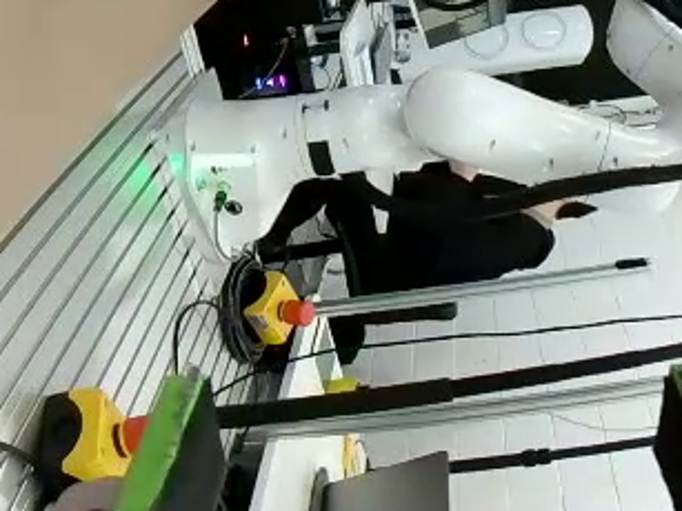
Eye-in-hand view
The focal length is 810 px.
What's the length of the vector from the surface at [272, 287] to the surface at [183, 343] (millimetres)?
205 mm
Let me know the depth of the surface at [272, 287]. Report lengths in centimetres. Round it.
111 cm
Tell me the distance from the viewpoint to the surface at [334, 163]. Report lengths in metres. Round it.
0.99 m
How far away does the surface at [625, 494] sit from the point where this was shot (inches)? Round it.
115 in
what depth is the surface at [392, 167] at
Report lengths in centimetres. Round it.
100 cm
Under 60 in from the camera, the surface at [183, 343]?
yes
